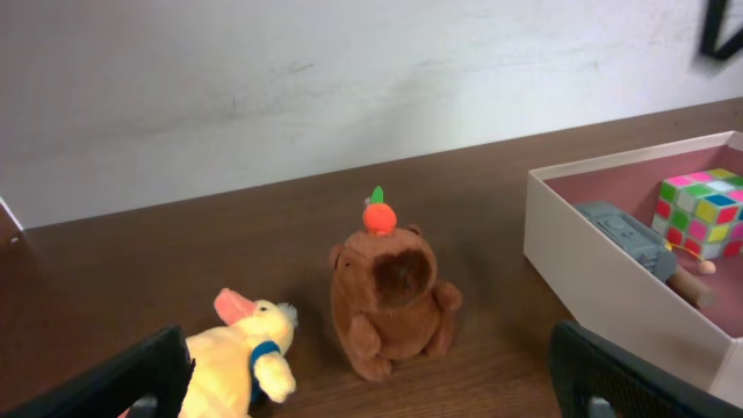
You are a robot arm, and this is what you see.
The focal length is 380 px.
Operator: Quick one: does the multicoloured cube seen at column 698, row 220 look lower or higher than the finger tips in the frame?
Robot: Higher
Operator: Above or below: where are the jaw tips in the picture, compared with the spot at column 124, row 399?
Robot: Above
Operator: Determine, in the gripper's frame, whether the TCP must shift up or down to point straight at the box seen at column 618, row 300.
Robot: Down
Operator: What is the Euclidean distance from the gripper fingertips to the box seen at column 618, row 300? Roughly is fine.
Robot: Approx. 21 centimeters
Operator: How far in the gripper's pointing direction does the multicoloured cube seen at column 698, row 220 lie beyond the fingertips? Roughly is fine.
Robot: Approx. 21 centimeters
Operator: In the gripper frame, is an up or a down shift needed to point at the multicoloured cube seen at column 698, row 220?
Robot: Down
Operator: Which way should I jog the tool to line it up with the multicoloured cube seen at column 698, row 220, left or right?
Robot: Right
